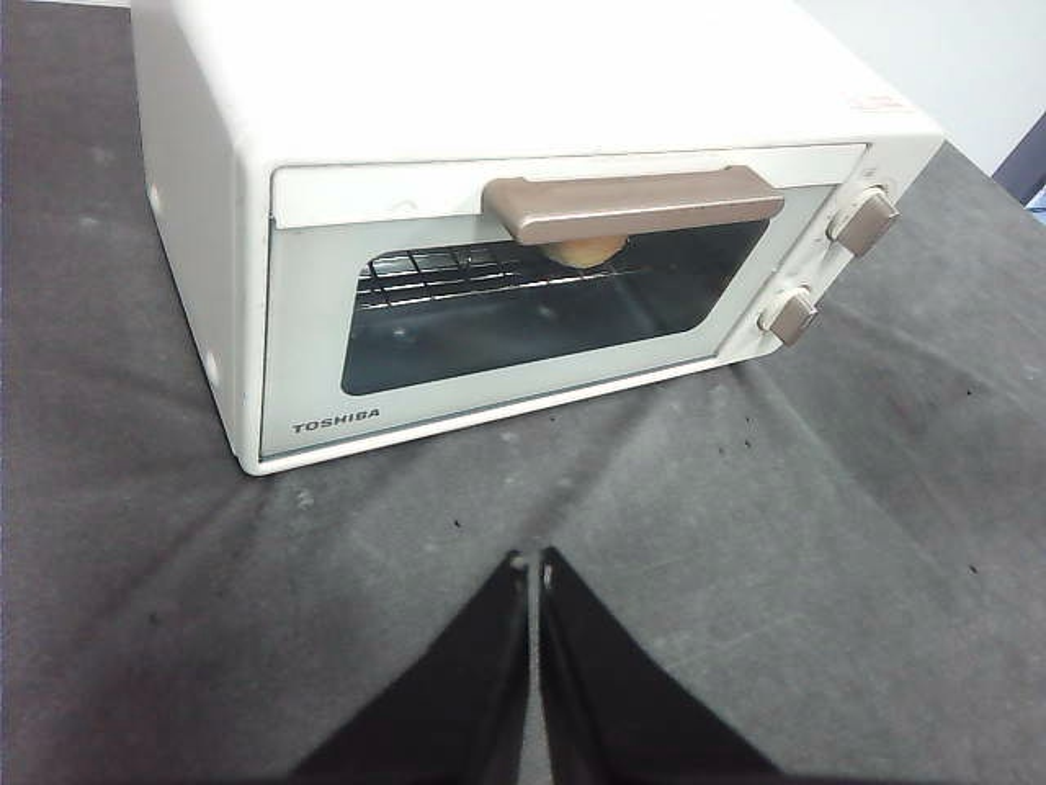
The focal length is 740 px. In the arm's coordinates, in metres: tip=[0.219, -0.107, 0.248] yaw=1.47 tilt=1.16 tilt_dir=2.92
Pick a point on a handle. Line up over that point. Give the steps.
Handle: at (549, 211)
Spot straight below the gripper: below the picture
Gap right in the picture: about 0.013 m
Gap up in the picture: about 0.159 m
Picture right, in the arm's axes = (cos(yaw), sin(yaw)) = (cos(1.47), sin(1.47)) = (0.101, 0.995)
Picture up, in the arm's axes = (-sin(yaw), cos(yaw)) = (-0.995, 0.101)
Move = gap right * picture right + gap up * picture up = 0.013 * (0.101, 0.995) + 0.159 * (-0.995, 0.101) = (-0.157, 0.029) m
Target = tip + move = (0.219, -0.107) + (-0.157, 0.029) = (0.062, -0.078) m
Distance to move = sqrt((-0.157)^2 + 0.029^2) = 0.160 m
Already lined up (within 0.02 m)? 0.160 >= 0.02, so no
